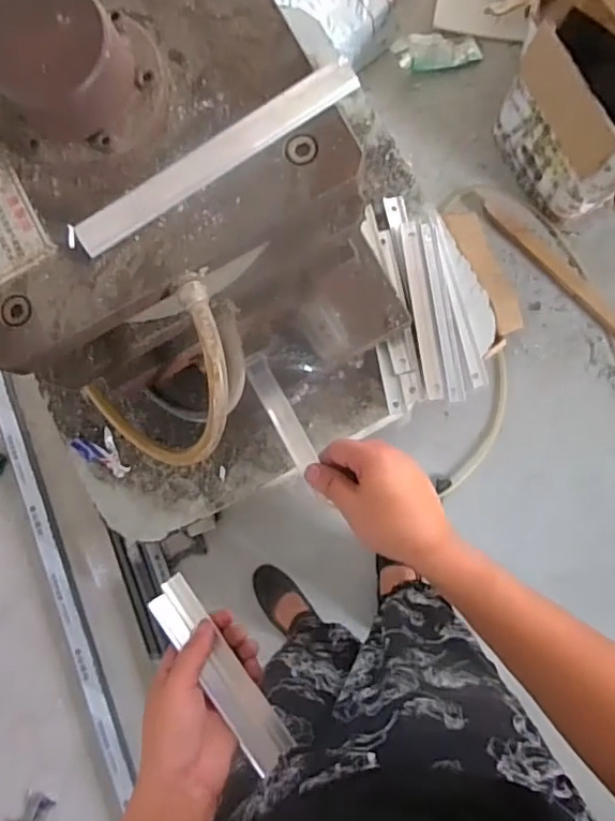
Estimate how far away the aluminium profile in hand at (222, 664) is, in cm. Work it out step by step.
Opposite edges: (161, 585), (278, 761)
True span ≈ 17.3 cm
Span in the image = √((278 - 161)² + (761 - 585)²) = 211 px
Focal length ≈ 610 px
Depth = focal length × true span / span in the image = 610 × 17.3 / 211 = 50.0 cm
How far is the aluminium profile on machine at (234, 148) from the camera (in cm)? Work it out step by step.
Opposite edges: (81, 244), (353, 69)
True span ≈ 16.5 cm
Span in the image = √((353 - 81)² + (244 - 69)²) = 323 px
Depth = focal length × true span / span in the image = 610 × 16.5 / 323 = 31.2 cm
